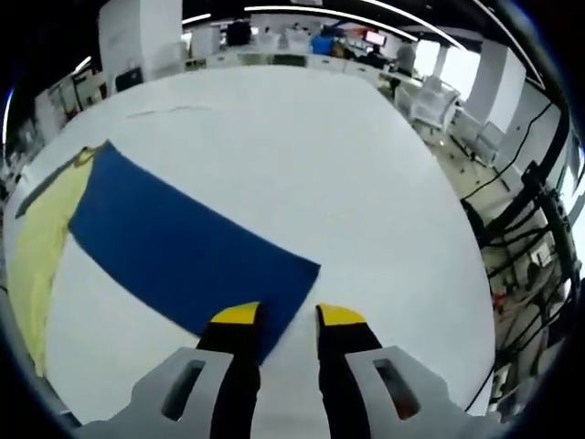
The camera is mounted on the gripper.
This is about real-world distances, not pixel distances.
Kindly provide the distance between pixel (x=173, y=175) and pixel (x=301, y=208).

15.1cm.

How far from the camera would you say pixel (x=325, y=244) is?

15.1cm.

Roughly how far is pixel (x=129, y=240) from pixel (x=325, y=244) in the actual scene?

17.9cm.

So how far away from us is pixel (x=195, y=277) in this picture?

12.5cm.

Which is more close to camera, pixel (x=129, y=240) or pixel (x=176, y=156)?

Pixel (x=129, y=240).

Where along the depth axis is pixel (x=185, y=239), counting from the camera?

14.3cm.

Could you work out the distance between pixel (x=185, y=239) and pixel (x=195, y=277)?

3.6cm.

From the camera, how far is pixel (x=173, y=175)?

19.1cm.

